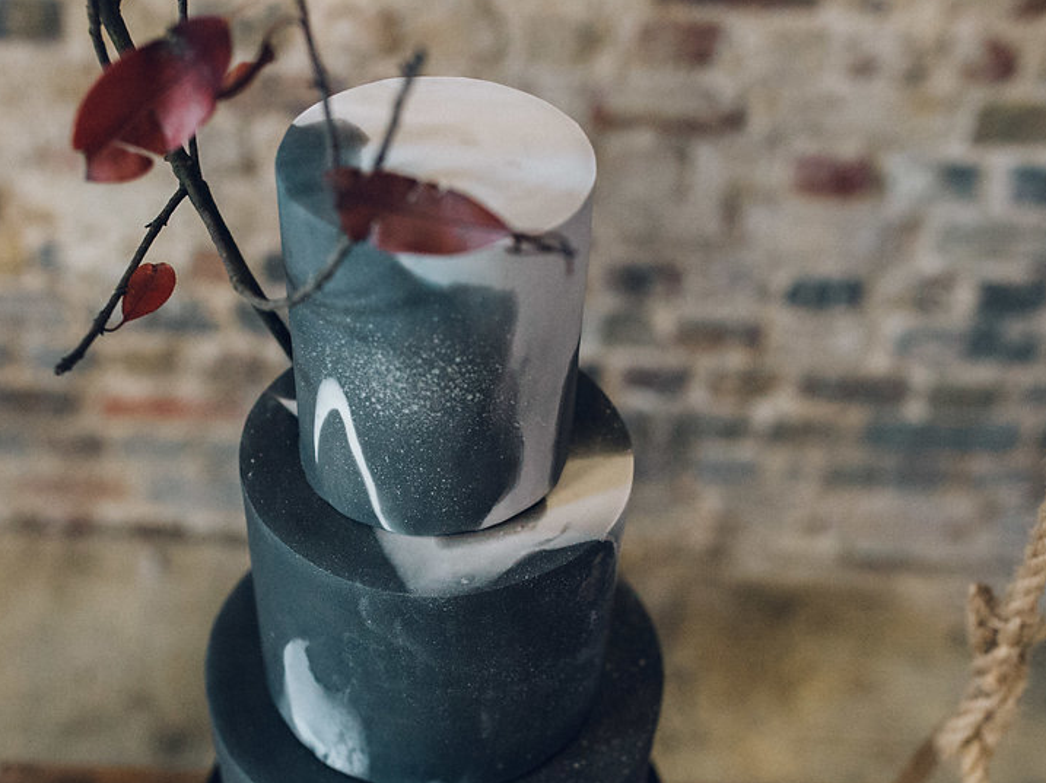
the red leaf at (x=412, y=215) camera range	20.2 inches
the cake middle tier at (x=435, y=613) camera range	23.7 inches
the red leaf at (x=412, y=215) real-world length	2.3 inches
